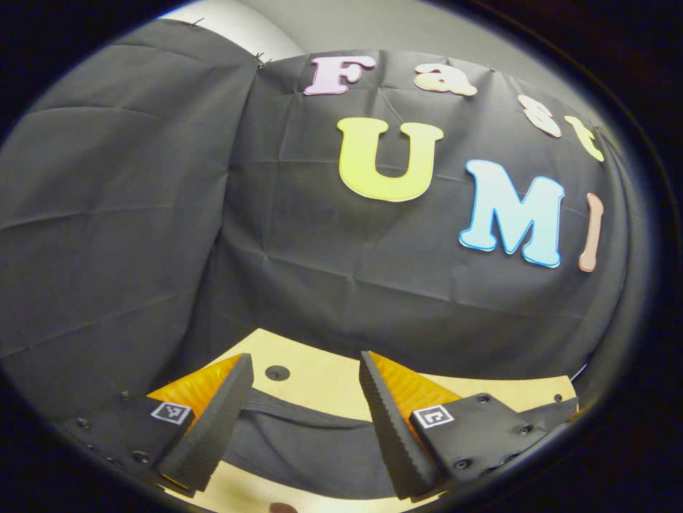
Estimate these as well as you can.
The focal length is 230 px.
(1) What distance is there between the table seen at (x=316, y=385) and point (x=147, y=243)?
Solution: 82.9 centimetres.
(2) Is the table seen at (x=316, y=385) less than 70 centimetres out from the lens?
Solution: Yes.
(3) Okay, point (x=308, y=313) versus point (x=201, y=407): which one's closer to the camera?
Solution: Point (x=201, y=407).
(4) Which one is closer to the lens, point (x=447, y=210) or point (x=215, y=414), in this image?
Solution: Point (x=215, y=414).
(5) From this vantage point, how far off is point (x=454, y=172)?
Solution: 54.5 centimetres.
